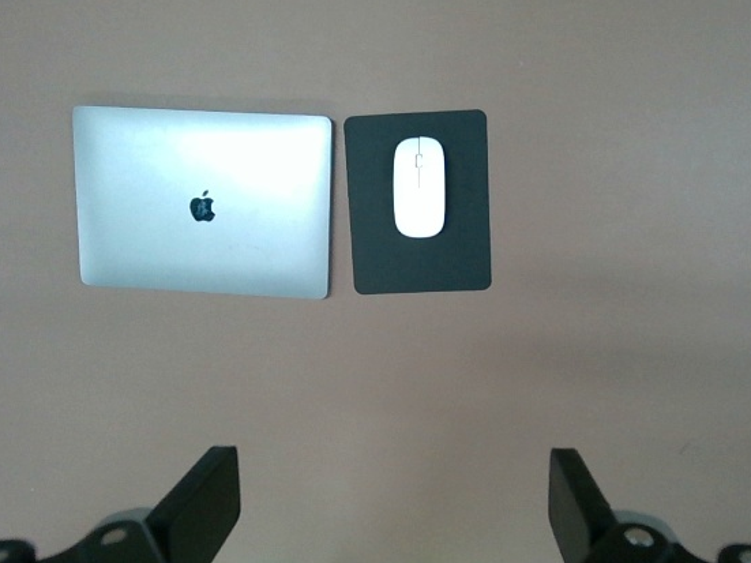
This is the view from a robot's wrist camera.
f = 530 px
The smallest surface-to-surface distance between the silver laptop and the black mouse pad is 0.6 inches.
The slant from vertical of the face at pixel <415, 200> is 89 degrees.
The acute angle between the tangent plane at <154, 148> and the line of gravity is 88 degrees.
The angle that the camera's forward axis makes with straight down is 12 degrees.
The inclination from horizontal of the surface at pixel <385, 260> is 0 degrees.
